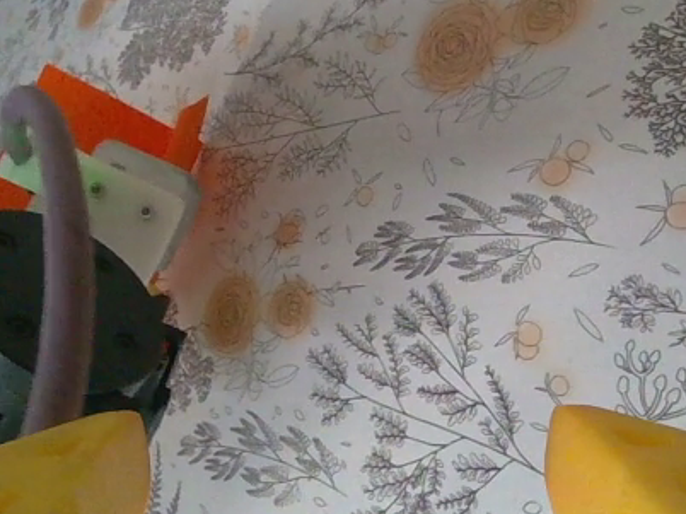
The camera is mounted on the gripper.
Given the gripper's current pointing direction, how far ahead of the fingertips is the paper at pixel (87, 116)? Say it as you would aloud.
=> twenty-seven centimetres
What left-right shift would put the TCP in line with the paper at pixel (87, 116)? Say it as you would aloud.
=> thirteen centimetres to the left
